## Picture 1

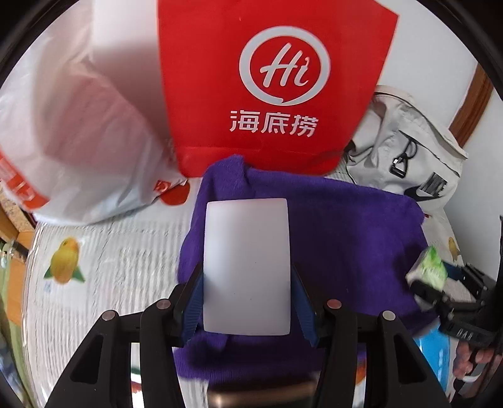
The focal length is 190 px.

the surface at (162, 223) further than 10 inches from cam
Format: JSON {"result": false}
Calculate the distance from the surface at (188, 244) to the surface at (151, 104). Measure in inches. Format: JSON {"result_in": 7}
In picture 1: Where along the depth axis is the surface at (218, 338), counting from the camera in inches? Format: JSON {"result_in": 5}
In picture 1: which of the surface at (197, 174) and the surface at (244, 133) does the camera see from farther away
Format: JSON {"result": "surface at (197, 174)"}
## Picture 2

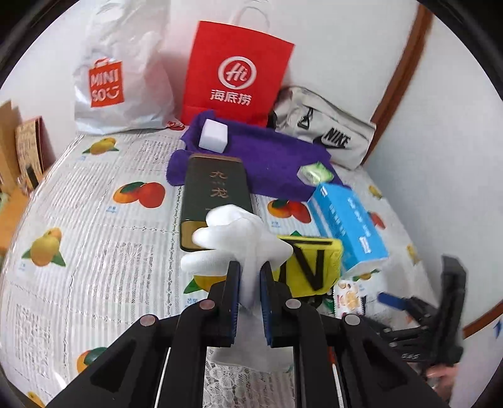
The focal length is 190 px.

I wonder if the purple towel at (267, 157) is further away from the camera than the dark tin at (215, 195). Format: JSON {"result": true}
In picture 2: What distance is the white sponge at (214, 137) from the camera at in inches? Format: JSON {"result_in": 14}
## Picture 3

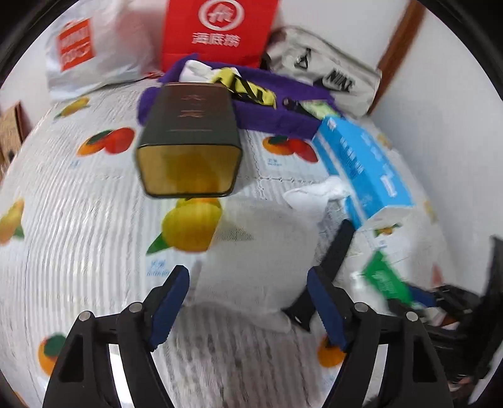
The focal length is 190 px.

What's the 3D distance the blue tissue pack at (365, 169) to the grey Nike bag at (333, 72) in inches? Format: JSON {"result_in": 14}
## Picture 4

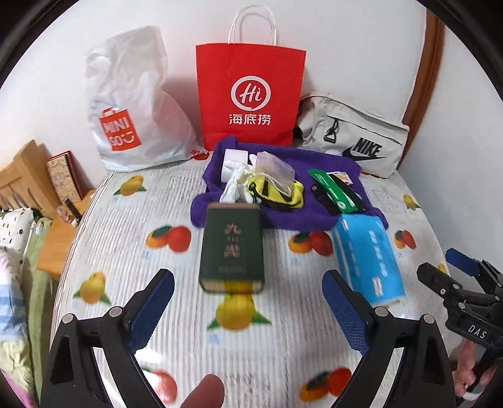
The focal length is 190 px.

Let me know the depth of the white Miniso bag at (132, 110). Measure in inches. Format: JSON {"result_in": 10}
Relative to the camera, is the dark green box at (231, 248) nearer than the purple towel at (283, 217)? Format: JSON {"result": true}
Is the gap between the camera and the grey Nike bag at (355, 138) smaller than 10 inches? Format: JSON {"result": false}
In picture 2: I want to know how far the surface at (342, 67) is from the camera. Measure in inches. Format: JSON {"result_in": 17}
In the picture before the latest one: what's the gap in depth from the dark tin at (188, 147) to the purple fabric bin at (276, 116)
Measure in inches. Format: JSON {"result_in": 4}
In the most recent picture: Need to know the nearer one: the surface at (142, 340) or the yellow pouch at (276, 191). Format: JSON {"result": "surface at (142, 340)"}
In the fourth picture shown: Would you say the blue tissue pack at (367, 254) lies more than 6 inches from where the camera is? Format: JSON {"result": true}
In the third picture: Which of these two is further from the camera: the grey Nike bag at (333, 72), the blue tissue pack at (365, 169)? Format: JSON {"result": "grey Nike bag"}
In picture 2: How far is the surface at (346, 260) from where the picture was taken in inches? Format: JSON {"result_in": 10}
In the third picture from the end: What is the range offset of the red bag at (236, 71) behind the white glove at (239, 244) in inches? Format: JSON {"result_in": 8}
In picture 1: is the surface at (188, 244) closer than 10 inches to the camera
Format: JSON {"result": true}
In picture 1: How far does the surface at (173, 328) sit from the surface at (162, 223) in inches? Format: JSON {"result_in": 7}
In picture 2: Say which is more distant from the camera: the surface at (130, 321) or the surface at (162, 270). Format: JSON {"result": "surface at (162, 270)"}
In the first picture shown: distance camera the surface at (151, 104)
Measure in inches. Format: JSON {"result_in": 7}
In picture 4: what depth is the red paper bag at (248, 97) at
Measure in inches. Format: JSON {"result_in": 14}
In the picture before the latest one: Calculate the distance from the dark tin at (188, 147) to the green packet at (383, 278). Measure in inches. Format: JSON {"result_in": 9}
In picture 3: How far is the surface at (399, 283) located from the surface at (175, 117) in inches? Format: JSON {"result_in": 11}
